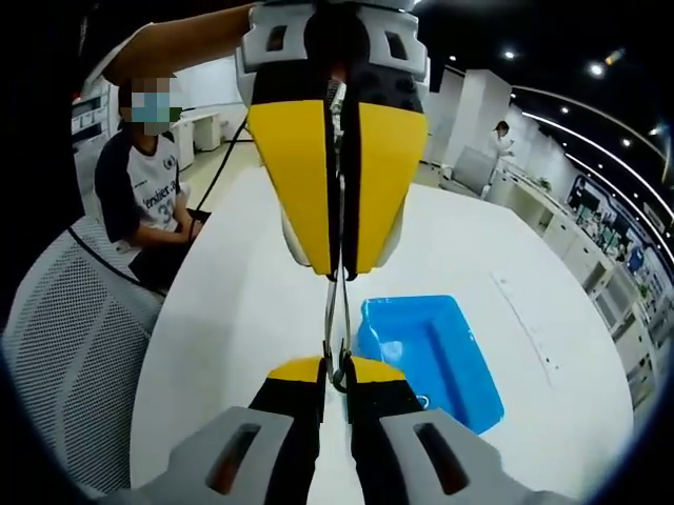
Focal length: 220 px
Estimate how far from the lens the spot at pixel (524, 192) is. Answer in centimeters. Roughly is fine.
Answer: 209
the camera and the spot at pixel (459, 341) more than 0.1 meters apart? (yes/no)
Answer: yes
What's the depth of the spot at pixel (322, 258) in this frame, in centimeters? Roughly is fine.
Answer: 6
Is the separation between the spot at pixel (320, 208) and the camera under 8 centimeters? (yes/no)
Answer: yes
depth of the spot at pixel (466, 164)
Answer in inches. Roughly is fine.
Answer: 83
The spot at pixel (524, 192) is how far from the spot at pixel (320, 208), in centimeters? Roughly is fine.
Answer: 332
